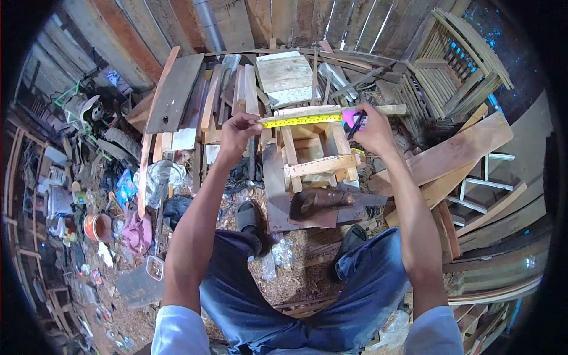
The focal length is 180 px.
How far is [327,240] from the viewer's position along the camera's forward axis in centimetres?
73.5

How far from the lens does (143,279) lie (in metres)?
0.575

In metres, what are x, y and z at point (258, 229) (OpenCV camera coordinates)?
(-0.090, 0.220, 0.760)

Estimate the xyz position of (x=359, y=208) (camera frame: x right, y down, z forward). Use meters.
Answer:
(0.264, 0.100, 0.558)

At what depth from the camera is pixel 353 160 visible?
39.4 cm

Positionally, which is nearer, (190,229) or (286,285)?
(190,229)

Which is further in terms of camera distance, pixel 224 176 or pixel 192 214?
pixel 224 176

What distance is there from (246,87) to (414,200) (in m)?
0.777

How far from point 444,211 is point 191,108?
118.3 cm

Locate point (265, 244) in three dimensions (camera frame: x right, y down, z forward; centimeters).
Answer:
(-6.3, 28.7, 74.9)

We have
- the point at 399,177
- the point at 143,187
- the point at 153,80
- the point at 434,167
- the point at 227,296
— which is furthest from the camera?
the point at 153,80

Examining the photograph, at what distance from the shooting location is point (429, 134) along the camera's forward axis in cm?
85.6

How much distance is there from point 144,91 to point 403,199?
1.518 meters

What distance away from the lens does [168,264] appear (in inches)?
8.72

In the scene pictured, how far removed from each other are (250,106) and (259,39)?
0.562 meters

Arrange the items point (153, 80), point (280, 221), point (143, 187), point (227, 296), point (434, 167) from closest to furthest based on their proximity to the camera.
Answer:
point (227, 296) < point (280, 221) < point (434, 167) < point (143, 187) < point (153, 80)

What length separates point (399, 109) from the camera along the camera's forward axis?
15.52 inches

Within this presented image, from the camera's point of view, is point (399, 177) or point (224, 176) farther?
point (224, 176)

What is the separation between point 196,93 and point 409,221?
84.9 cm

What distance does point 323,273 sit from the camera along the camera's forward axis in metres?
0.704

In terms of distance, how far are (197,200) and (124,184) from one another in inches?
40.15

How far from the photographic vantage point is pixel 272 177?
2.006ft

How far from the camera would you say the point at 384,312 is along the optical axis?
252 mm
